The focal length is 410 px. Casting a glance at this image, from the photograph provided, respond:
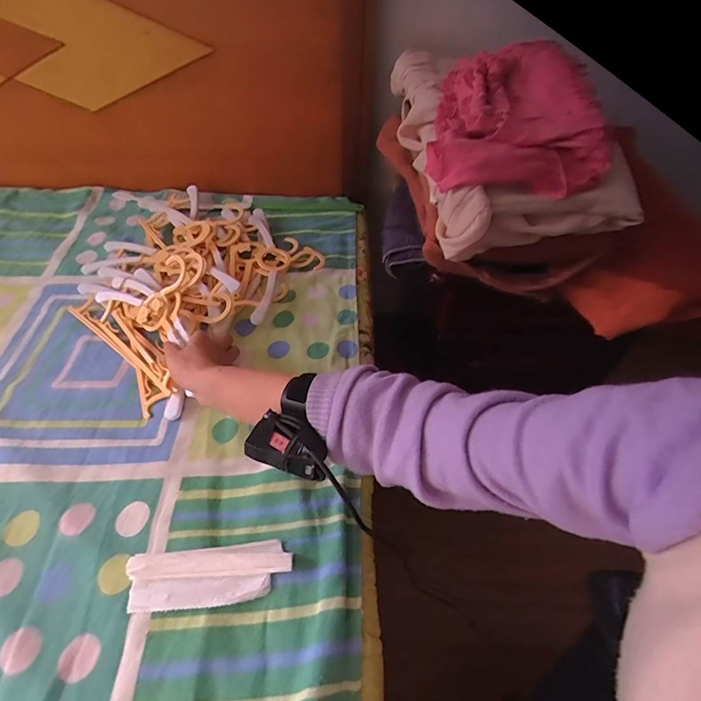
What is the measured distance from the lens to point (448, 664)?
754 millimetres

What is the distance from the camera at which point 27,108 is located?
775 mm

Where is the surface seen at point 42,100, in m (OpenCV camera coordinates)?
(-0.566, -0.460, 0.761)

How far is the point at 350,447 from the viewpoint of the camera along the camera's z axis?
0.363 metres

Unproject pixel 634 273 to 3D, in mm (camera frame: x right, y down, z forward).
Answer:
(364, -99, 532)

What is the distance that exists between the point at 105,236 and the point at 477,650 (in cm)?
103.3

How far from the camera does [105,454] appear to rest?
1.651 ft

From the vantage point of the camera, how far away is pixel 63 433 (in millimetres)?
520

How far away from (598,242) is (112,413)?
65.2cm

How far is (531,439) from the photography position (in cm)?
26.9

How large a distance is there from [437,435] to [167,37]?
766 millimetres

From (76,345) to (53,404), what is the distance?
0.338ft

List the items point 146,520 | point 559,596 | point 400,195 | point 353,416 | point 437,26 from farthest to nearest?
point 559,596 → point 400,195 → point 437,26 → point 146,520 → point 353,416

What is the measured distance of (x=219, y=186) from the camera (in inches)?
35.77

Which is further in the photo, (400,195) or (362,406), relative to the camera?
(400,195)

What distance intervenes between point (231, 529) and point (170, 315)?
294 mm

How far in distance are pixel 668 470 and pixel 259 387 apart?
332mm

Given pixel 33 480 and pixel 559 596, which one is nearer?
pixel 33 480

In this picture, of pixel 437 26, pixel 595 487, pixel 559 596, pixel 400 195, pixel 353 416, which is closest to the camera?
pixel 595 487

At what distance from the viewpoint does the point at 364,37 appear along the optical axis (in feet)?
2.056

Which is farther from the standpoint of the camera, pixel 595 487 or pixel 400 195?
pixel 400 195

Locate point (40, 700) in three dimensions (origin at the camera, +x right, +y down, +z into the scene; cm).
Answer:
(-26.8, 30.3, 35.9)

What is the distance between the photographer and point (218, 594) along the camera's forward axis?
40.6 centimetres
